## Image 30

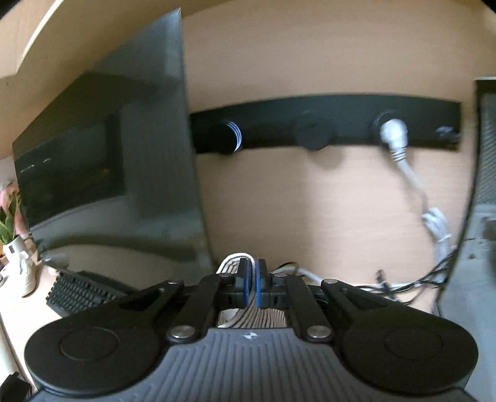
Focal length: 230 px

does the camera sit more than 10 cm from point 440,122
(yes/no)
yes
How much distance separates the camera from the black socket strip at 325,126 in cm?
33.9 cm from the camera.
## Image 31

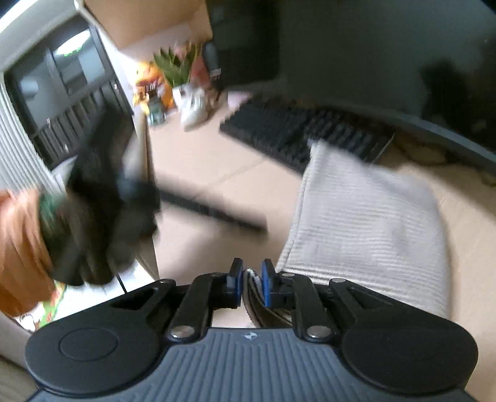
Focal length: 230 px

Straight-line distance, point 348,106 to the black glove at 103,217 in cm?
Roughly 31.7 cm in a straight line.
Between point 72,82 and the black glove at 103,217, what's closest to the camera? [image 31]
Looks like the black glove at 103,217.
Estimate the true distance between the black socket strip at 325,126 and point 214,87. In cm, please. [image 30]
approx 23.0 cm
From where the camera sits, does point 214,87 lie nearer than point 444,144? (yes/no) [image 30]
no
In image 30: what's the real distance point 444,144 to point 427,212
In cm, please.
Looks like 13.1 cm.
